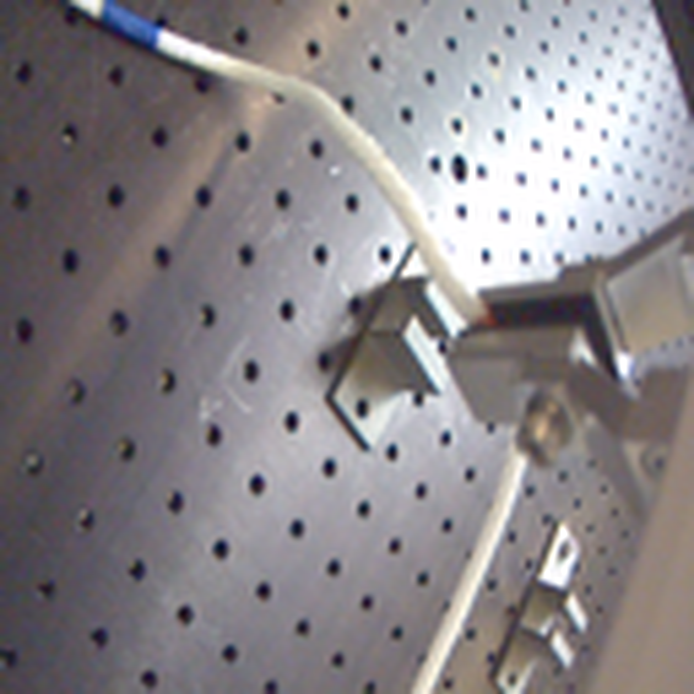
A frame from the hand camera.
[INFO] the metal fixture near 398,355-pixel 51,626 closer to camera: pixel 51,626
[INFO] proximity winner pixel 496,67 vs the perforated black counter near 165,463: the perforated black counter near 165,463
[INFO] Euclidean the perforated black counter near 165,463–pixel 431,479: 133mm
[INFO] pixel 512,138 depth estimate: 314mm
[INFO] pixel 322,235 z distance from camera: 241mm
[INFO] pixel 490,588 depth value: 311mm
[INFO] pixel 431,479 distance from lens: 277mm
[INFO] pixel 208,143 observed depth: 210mm
